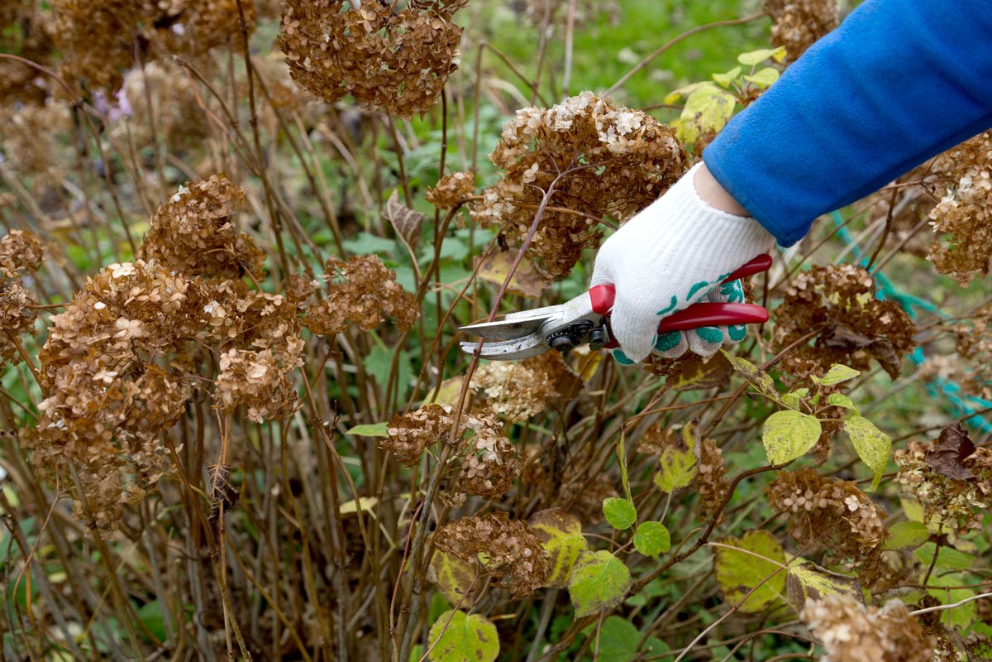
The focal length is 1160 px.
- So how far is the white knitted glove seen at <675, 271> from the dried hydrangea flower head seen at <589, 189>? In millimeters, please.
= 82
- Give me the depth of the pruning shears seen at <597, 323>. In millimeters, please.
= 793
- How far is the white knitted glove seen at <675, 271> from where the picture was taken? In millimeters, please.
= 755
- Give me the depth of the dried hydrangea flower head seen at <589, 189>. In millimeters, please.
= 781
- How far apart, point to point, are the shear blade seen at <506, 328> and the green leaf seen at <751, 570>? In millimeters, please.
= 253
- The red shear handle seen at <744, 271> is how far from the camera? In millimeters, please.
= 792
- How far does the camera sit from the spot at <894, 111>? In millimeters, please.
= 731
